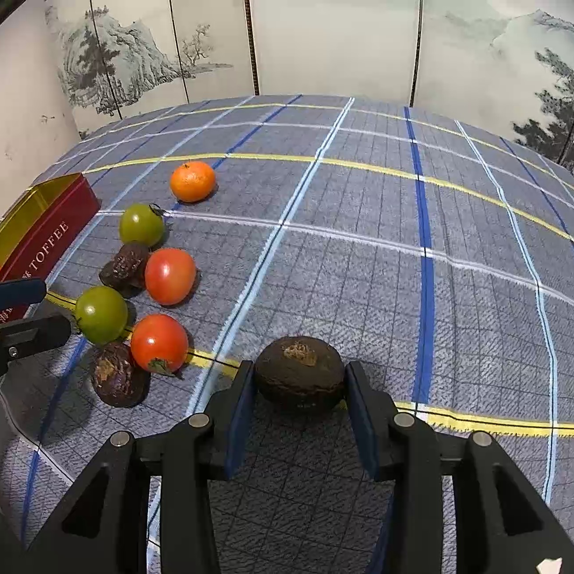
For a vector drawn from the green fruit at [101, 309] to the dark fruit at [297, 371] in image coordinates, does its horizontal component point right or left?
Right
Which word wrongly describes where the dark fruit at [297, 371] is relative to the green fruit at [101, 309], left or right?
Left
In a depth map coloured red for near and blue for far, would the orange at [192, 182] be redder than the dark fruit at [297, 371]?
No
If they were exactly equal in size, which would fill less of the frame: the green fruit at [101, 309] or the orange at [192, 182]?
The orange
